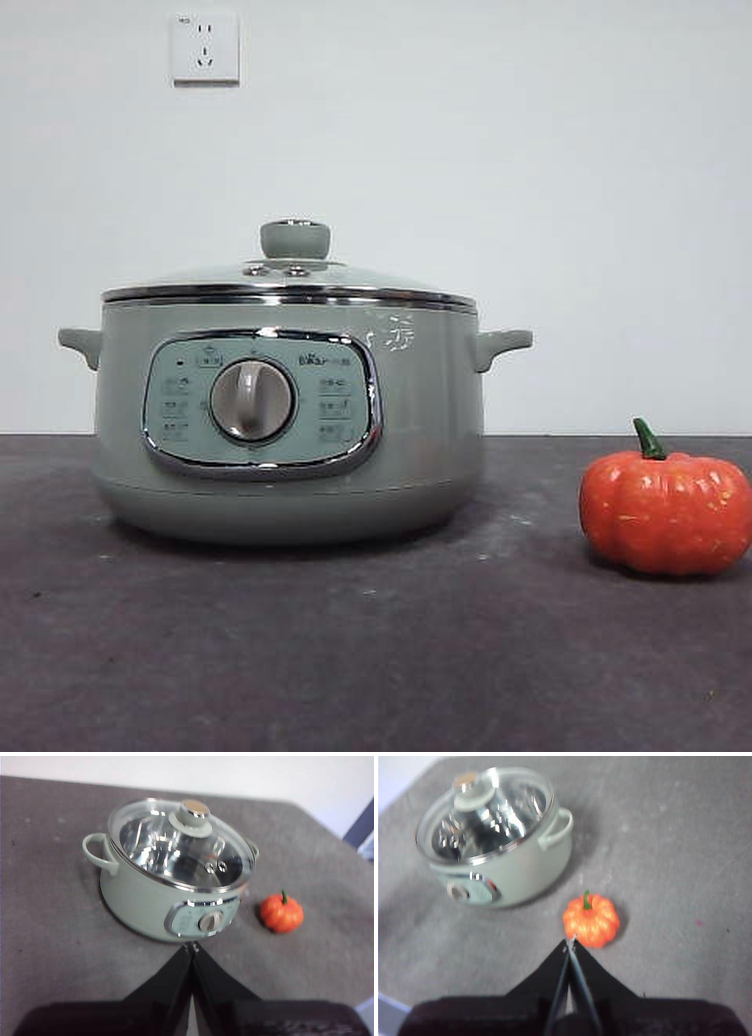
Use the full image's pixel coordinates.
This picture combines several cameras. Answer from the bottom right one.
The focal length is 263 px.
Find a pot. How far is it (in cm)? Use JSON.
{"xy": [504, 881], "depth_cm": 39.8}
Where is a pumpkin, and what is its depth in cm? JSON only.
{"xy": [591, 919], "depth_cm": 36.7}
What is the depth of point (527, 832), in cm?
36.9
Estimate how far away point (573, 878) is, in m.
0.487
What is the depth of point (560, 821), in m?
0.415
